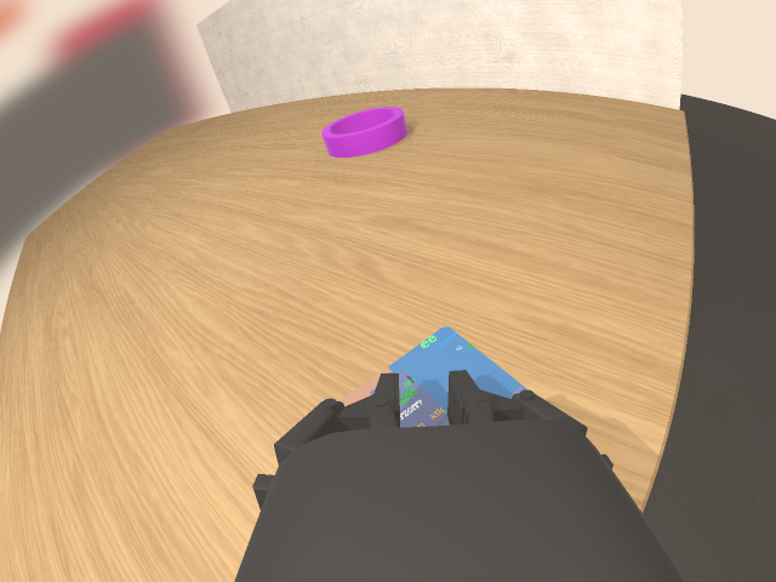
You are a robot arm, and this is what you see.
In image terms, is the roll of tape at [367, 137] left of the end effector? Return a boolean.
True

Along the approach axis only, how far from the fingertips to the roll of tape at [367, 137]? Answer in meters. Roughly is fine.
0.26 meters.

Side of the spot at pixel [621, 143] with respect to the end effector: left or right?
Right.

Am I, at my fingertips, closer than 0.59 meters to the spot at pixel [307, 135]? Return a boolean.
True

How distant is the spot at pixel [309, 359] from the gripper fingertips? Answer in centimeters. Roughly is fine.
7 centimeters.

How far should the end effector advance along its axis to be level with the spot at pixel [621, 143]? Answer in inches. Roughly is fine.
7 inches.

